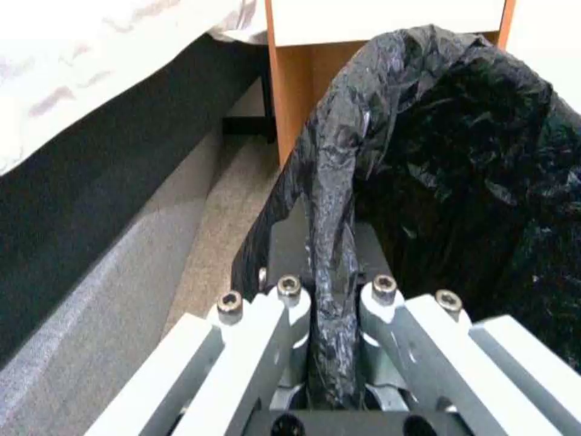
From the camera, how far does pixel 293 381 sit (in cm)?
9.7

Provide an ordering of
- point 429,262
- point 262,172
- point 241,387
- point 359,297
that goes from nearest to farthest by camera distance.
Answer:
point 241,387 → point 359,297 → point 429,262 → point 262,172

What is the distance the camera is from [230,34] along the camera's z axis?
0.530m

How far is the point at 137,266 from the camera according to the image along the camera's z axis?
408mm

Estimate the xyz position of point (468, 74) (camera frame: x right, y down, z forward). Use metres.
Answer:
(0.094, -0.056, 0.154)

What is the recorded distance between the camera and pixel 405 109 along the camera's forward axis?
0.143 meters

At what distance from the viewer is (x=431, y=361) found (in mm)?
72

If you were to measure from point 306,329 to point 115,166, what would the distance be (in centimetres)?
29.8

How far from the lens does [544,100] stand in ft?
0.536

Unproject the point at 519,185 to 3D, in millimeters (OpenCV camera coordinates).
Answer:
(147, -15, 187)

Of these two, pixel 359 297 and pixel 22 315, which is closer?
pixel 359 297

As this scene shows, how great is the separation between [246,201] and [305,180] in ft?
2.060

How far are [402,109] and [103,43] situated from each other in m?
0.236

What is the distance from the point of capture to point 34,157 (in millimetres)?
227

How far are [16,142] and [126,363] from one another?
0.890 ft

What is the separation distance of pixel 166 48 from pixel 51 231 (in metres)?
0.175

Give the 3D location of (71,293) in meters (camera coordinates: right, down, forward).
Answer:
(-0.212, 0.056, 0.284)

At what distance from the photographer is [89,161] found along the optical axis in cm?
27.9

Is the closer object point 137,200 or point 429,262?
point 429,262

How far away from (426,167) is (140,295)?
39.2cm

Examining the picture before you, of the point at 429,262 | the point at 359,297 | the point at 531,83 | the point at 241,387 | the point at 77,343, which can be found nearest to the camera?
the point at 241,387

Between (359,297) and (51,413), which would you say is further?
(51,413)

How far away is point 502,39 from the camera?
45.1 centimetres
